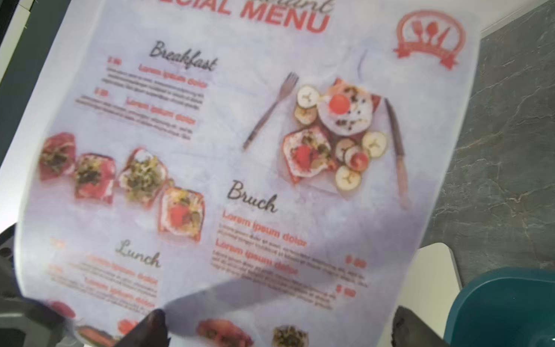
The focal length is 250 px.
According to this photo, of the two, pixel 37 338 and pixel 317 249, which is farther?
pixel 37 338

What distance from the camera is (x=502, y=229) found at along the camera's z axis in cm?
25.9

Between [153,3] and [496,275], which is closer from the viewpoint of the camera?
[153,3]

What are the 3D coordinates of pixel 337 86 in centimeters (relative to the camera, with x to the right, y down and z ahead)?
(2.1, -2.8, 8.8)

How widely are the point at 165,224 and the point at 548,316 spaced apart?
28.0 centimetres

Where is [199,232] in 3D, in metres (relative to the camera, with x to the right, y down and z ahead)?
(-0.029, 0.020, 0.091)

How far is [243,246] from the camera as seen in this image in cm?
8.8

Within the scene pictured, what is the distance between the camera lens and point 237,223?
0.291ft

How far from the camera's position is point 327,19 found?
91 mm

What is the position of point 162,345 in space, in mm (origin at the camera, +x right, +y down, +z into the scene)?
(-42, 58, 89)

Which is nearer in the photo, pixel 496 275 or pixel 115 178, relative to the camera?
pixel 115 178

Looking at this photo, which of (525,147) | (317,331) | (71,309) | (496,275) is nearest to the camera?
(317,331)

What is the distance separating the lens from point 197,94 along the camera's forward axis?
95 mm

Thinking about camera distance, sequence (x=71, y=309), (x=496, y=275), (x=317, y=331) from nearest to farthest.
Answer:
1. (x=317, y=331)
2. (x=71, y=309)
3. (x=496, y=275)

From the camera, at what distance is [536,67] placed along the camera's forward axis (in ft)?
0.97

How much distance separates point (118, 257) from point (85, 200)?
0.081ft

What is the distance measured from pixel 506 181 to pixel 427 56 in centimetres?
28.3

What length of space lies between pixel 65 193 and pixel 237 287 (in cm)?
7.7

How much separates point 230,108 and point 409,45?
0.212ft

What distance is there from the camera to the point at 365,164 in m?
0.08

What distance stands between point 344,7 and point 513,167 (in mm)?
302

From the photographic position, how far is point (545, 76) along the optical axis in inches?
11.05

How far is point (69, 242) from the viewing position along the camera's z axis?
9.9 centimetres
